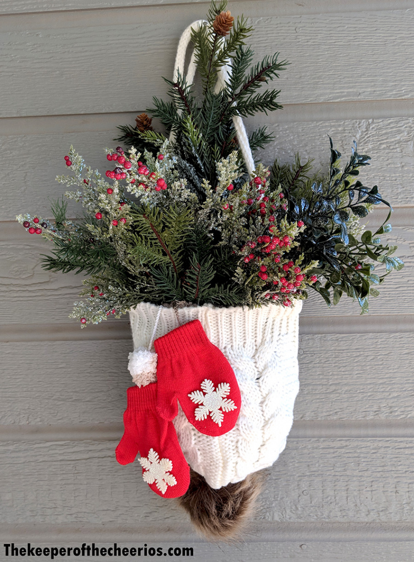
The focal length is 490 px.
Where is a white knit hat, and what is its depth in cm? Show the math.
Position in the image: (253, 373)
Opposite edges: (211, 306), (259, 469)
Size in pixels = sqrt((259 - 211)**2 + (469 - 306)**2) = 170 px
Actual size ~ 20.4 cm
Depth = focal length * actual size / size in pixels = 490 * 20.4 / 170 = 58.8 cm
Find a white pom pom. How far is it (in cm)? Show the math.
Position in the image: (142, 366)
Opposite edges: (140, 347), (145, 385)
Size in pixels = sqrt((145 - 140)**2 + (385 - 347)**2) = 38 px
Actual size ~ 4.5 cm
Depth = focal length * actual size / size in pixels = 490 * 4.5 / 38 = 58.0 cm
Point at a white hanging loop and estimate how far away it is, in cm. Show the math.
Position in the image: (218, 87)
Opposite edges: (181, 35), (253, 175)
Size in pixels = sqrt((253 - 181)**2 + (175 - 35)**2) = 157 px
Actual size ~ 20.3 cm
Depth = focal length * actual size / size in pixels = 490 * 20.3 / 157 = 63.4 cm
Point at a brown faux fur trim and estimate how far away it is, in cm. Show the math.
Position in the image: (221, 505)
Opposite edges: (188, 512), (258, 494)
Size in pixels = sqrt((258 - 188)**2 + (512 - 494)**2) = 72 px
Actual size ~ 9.0 cm
Depth = focal length * actual size / size in pixels = 490 * 9.0 / 72 = 61.2 cm
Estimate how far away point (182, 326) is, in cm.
56.8
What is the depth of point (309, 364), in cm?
69.3
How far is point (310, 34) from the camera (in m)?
0.665
